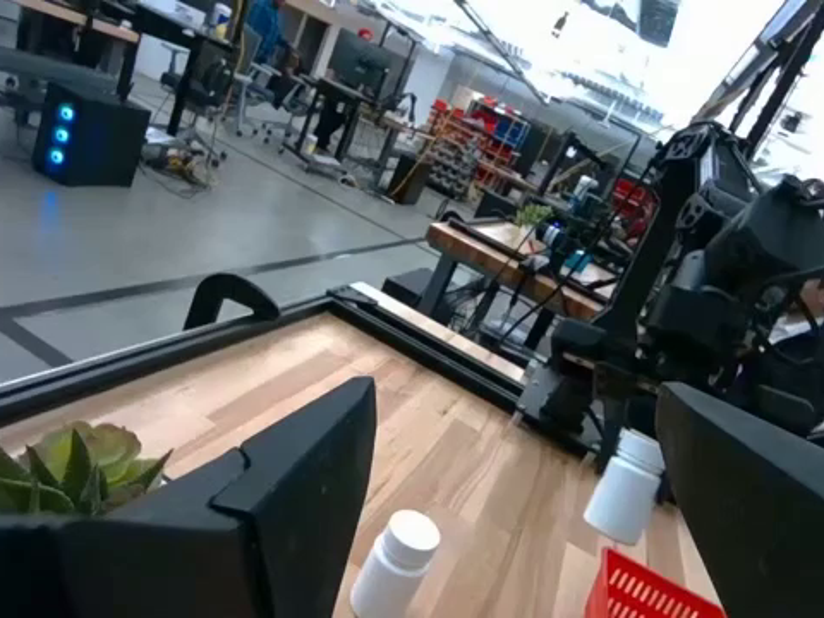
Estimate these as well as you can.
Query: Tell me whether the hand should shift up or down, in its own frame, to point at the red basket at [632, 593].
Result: Move down.
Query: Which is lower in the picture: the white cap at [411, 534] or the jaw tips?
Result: The white cap at [411, 534] is lower in the picture.
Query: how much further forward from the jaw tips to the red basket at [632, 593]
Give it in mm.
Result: 249 millimetres.
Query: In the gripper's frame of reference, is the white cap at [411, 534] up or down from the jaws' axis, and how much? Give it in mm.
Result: Move the gripper 201 millimetres down.
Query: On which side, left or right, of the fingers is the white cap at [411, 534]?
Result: Easy: left.
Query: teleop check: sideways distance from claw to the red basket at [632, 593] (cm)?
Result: Looks like 11.8 centimetres to the right.
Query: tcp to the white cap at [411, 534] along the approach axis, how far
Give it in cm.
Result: 19.2 centimetres along the approach axis.
